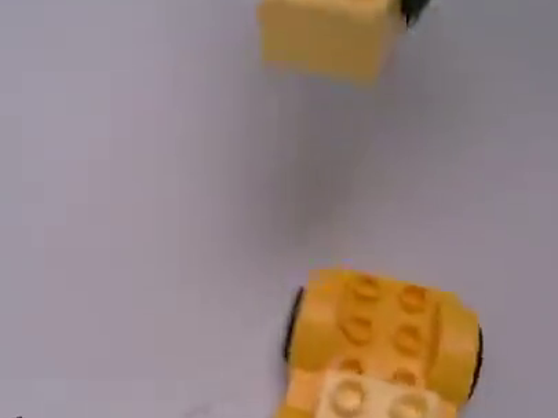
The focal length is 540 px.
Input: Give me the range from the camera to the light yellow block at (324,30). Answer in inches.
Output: 5 inches.
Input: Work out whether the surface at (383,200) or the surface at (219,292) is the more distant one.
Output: The surface at (383,200).
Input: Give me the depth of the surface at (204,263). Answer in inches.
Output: 8 inches.
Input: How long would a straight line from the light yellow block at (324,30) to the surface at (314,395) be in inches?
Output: 4 inches.
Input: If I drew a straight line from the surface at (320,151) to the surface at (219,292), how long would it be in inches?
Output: 4 inches.
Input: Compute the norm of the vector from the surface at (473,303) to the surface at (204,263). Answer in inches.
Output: 4 inches.
